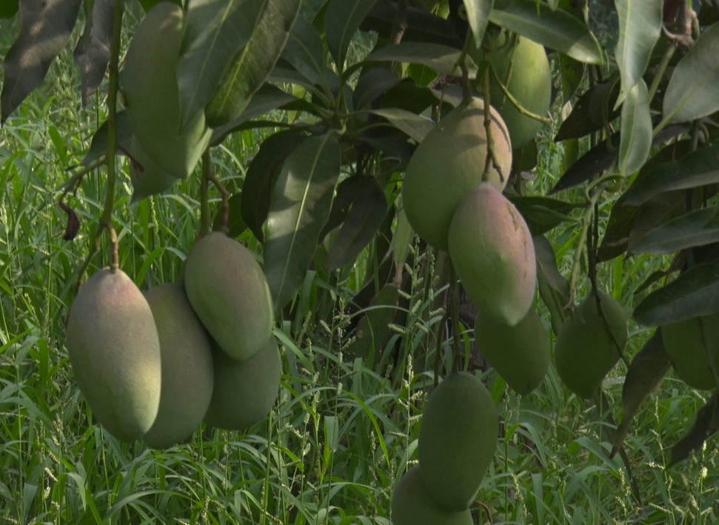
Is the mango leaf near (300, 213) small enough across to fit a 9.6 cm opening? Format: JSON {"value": true}
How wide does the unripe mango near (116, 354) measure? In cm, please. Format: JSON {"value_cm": 6.2}
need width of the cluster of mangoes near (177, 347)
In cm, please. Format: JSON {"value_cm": 14.8}
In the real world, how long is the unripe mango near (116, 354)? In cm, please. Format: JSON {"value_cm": 11.9}
